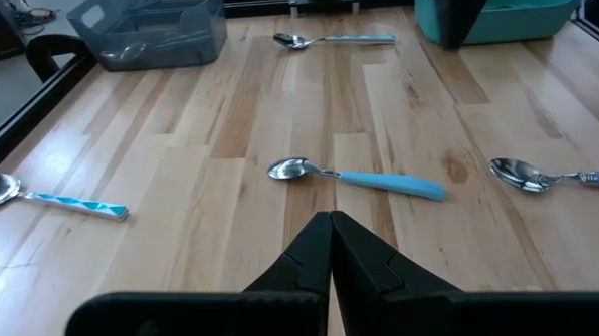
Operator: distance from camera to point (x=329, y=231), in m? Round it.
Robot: 0.09 metres
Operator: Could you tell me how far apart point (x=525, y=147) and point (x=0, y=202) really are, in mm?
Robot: 498 millimetres
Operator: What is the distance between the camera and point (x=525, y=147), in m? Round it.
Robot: 0.30 metres
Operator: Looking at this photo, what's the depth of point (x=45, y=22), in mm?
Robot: 3110 millimetres
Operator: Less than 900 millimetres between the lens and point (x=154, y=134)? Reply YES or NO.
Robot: YES
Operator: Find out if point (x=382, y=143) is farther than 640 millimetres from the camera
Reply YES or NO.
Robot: NO
